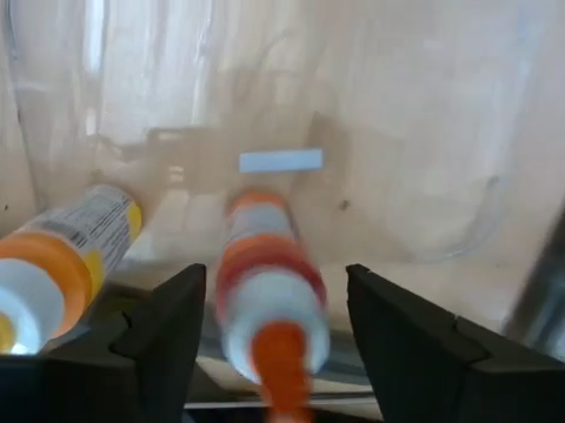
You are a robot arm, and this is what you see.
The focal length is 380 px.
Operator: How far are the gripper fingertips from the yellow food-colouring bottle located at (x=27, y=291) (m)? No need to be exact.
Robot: ~0.07 m
